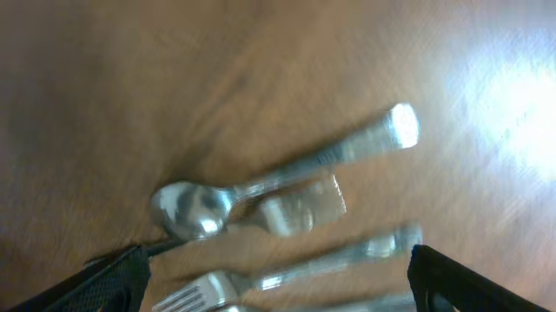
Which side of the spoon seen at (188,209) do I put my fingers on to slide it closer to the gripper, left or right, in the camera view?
left
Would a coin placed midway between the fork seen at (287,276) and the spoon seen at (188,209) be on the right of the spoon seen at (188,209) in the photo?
yes
